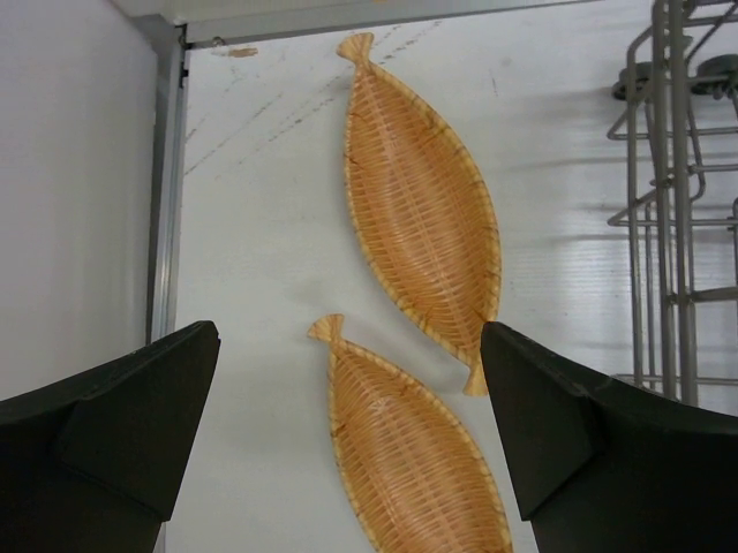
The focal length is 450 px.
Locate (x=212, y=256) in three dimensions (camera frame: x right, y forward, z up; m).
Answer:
(-0.148, 0.420, 0.025)

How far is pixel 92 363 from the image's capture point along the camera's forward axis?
0.438 metres

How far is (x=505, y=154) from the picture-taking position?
0.374 metres

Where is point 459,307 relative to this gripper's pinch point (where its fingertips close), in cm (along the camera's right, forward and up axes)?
(7.5, 20.4, -0.3)

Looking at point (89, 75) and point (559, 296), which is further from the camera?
point (89, 75)

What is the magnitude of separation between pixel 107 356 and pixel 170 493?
41.1 centimetres

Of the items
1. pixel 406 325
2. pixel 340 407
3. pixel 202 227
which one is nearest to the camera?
pixel 340 407

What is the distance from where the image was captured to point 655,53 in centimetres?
22.6

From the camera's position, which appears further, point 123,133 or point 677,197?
point 123,133

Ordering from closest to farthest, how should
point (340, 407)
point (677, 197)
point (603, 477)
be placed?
point (603, 477)
point (677, 197)
point (340, 407)

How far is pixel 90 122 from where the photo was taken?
42.9 cm

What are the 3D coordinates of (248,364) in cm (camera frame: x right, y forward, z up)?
(-11.0, 40.3, -7.3)

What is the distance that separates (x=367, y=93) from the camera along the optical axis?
362 millimetres

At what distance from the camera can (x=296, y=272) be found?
1.316 feet

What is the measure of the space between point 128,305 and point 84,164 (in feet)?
0.489

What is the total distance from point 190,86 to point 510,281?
0.357 meters

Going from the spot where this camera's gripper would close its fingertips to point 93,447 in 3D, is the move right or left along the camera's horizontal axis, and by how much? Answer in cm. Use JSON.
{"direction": "left", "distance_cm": 4.4}

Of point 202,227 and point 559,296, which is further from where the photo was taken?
point 202,227

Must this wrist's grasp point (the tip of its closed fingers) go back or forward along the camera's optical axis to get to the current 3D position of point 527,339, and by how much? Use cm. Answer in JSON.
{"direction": "back", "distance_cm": 2.7}

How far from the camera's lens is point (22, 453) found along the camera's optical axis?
0.064 metres

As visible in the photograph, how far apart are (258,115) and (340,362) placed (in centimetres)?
24.7

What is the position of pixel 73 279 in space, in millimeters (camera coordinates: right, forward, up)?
(-271, 407, 3)

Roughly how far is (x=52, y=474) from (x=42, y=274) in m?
0.380

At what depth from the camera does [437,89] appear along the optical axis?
1.280 ft

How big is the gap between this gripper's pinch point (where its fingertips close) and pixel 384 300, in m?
0.234

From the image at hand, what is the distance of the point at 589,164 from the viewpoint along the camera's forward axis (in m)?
0.360
